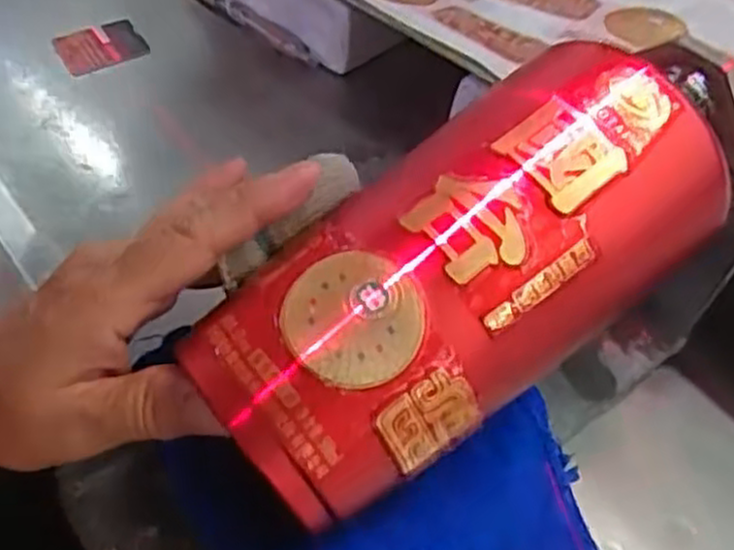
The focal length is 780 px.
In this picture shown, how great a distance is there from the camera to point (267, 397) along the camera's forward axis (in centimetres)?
21.1

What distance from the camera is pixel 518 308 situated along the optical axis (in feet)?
0.740

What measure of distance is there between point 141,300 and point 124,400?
0.101 feet

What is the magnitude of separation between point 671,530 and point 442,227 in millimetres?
167

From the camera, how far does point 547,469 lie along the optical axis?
282mm

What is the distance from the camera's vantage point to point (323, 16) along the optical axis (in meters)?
0.450

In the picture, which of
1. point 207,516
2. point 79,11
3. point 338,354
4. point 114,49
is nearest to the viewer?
point 338,354

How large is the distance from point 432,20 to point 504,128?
173 millimetres

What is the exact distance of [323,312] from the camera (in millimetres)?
218

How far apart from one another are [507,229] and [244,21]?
0.325 meters

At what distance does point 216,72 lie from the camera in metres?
0.467

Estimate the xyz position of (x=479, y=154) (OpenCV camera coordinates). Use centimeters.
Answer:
(3.3, -3.6, 23.7)

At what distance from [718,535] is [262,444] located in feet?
0.646

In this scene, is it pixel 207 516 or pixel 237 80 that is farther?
pixel 237 80

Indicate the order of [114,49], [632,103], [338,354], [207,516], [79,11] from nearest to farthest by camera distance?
[338,354] → [632,103] → [207,516] → [114,49] → [79,11]

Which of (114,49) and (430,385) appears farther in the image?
(114,49)

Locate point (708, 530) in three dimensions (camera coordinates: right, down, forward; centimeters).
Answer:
(12.8, 9.7, 31.4)

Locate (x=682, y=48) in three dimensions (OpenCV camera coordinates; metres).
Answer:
(0.110, -0.080, 0.287)

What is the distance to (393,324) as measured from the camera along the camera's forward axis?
21.7 cm

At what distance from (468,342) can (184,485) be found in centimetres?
12.4

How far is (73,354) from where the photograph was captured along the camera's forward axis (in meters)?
0.232

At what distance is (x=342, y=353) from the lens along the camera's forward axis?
214 mm
